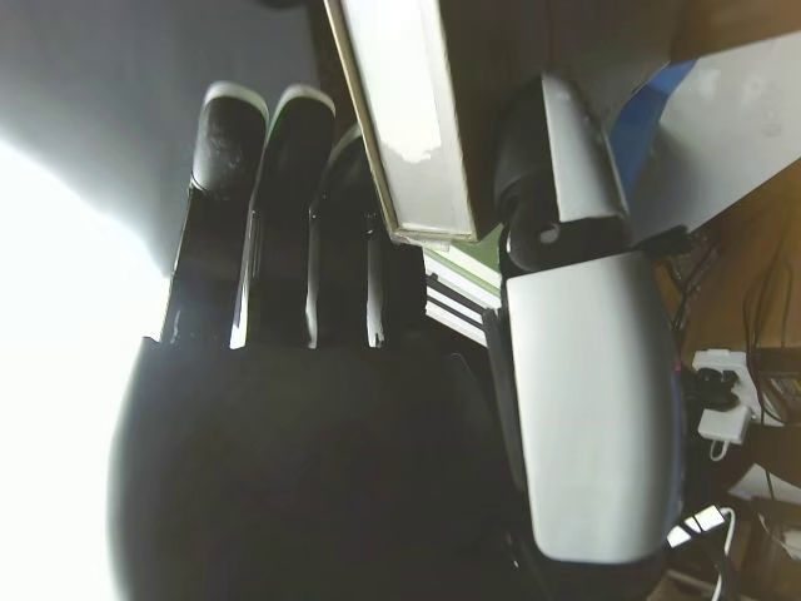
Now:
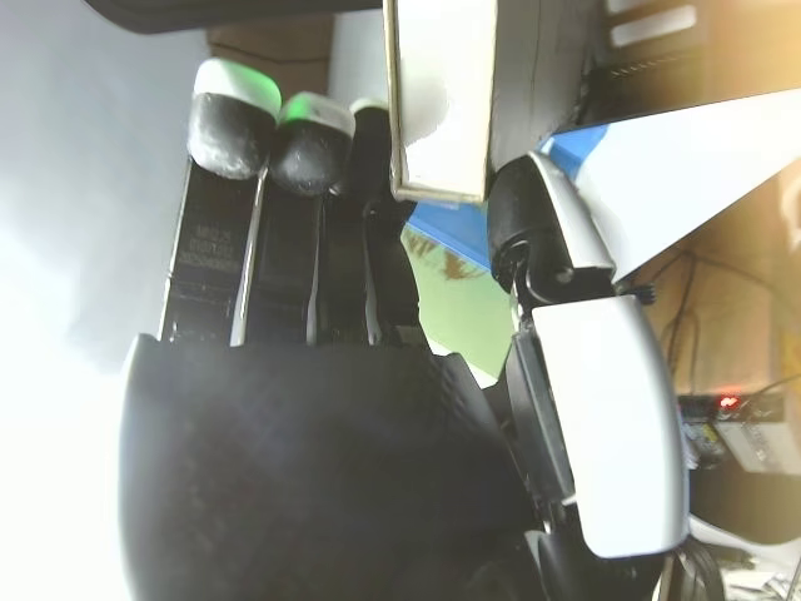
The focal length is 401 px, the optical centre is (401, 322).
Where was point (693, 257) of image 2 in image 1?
[791, 200]
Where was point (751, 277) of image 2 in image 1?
out of view
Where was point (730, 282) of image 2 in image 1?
out of view
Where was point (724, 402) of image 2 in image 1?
out of view
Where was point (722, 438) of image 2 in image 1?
out of view
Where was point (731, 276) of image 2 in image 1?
out of view
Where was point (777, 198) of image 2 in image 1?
out of view
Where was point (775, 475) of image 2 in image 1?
out of view
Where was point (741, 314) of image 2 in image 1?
out of view
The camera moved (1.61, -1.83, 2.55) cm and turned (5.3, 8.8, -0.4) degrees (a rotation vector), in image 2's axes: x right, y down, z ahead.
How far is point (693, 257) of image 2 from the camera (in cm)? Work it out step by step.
Match in image 1: (791, 200)
Lens distortion: too large to triangulate
Depth by eye ≈ 73.9 cm
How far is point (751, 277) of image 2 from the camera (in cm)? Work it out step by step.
Match in image 1: out of view, so can't triangulate
Depth by eye ≈ 63.6 cm
